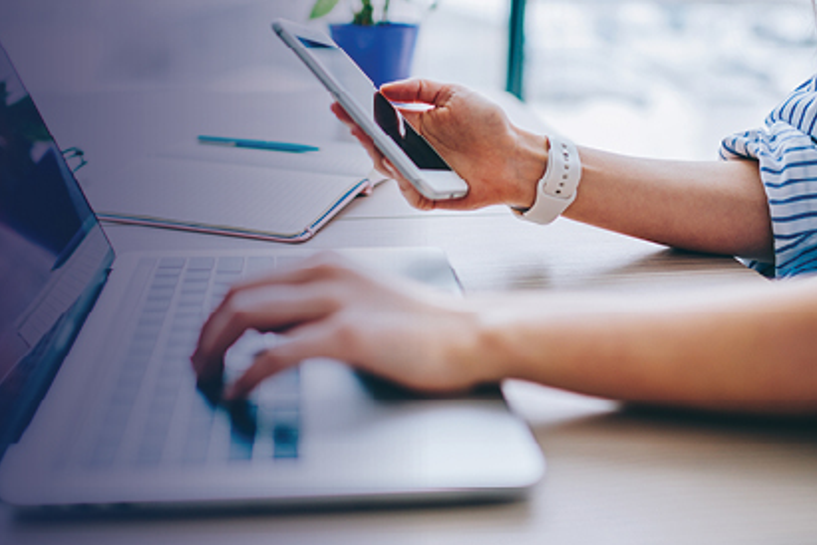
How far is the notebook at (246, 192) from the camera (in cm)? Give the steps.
Opposite edges: (74, 172), (380, 180)
Physical size across the line of sight ~ 32.6 cm
Size in the image = sqrt((380 - 74)**2 + (180 - 172)**2) = 306 px
Focal length ~ 630 px
Depth = focal length * physical size / size in the image = 630 * 32.6 / 306 = 67.1 cm
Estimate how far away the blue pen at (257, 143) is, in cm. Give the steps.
Opposite edges: (197, 139), (318, 150)
Physical size across the line of sight ~ 15.9 cm
Size in the image = sqrt((318 - 197)**2 + (150 - 139)**2) = 121 px
Depth = focal length * physical size / size in the image = 630 * 15.9 / 121 = 82.8 cm
